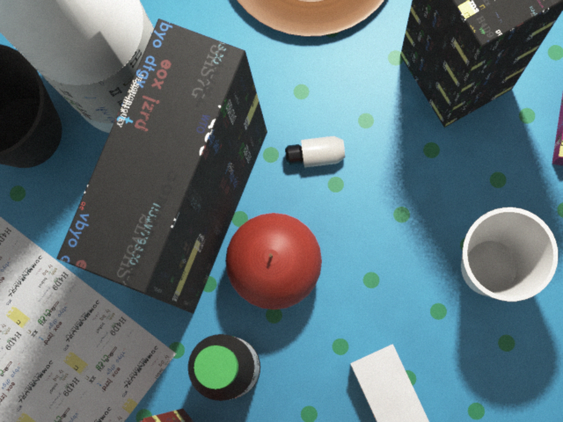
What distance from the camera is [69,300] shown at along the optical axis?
863 mm

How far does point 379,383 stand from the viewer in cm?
81.4

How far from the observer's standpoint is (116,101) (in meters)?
0.78

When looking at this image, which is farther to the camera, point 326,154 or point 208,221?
point 326,154

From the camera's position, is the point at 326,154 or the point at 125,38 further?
the point at 326,154

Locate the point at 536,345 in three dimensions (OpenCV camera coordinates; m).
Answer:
(0.203, 0.107, 0.840)

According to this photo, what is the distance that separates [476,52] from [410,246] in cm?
22.9

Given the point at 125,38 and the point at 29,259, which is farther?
the point at 29,259

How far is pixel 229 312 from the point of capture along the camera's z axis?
85.6 cm

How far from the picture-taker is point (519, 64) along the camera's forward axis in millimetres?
781

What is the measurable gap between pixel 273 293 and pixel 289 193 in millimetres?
105

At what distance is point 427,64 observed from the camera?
0.81 metres

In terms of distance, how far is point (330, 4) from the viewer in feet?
2.90

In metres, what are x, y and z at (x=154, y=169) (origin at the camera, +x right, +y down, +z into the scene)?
(-0.077, -0.025, 0.643)

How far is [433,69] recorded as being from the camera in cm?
80.0

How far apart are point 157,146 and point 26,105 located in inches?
11.09

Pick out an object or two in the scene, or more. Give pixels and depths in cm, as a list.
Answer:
- plug (316,151): 84.9 cm
- box (171,169): 64.3 cm

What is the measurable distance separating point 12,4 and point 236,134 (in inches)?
7.12
